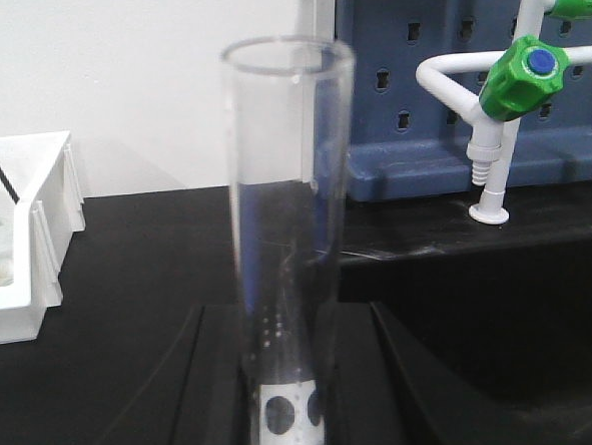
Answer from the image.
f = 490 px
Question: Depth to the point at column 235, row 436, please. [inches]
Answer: 3 inches

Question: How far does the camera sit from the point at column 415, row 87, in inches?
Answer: 25 inches

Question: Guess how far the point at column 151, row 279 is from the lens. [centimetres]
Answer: 49 centimetres

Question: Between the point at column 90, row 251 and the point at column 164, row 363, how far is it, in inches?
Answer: 19 inches

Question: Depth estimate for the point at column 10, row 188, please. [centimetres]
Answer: 45 centimetres

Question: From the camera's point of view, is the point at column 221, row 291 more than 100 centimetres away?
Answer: no

